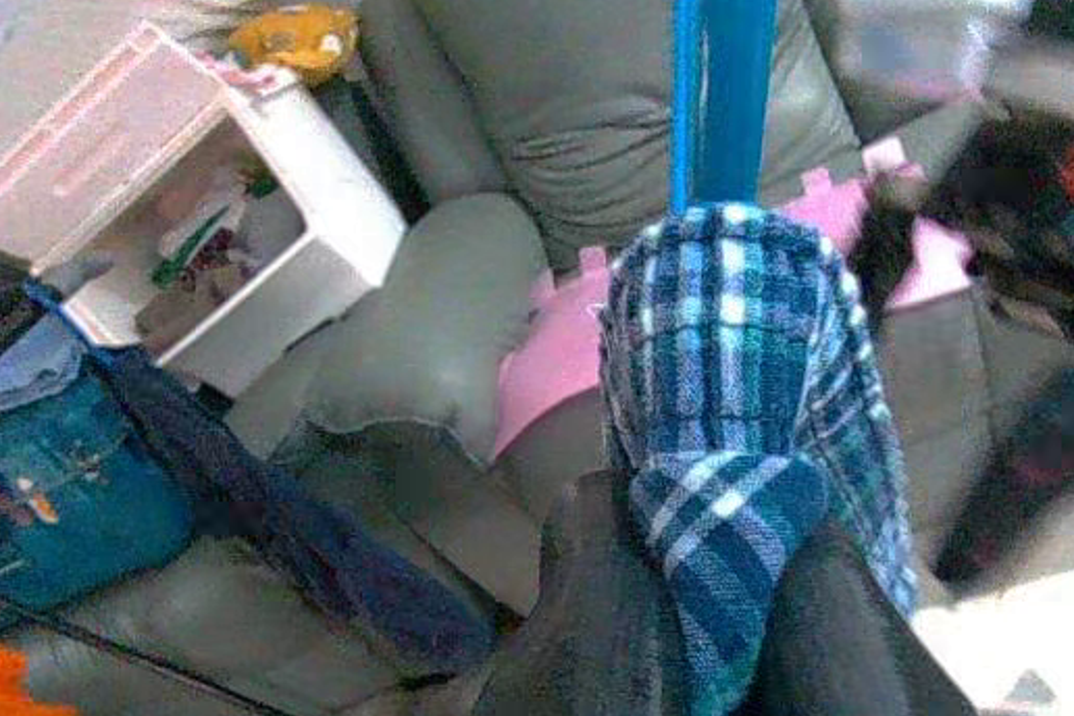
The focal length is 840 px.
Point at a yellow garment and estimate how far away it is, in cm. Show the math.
Location: (311, 40)
Opposite edges: (229, 44), (354, 44)
Apparent span = 354 − 229 = 125 px
True span ≈ 18.1 cm
Distance from the camera = focal length × true span ÷ apparent span = 840 × 18.1 ÷ 125 = 121.6 cm
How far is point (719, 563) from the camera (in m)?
0.07
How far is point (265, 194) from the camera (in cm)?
116.2
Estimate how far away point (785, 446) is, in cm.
7.5
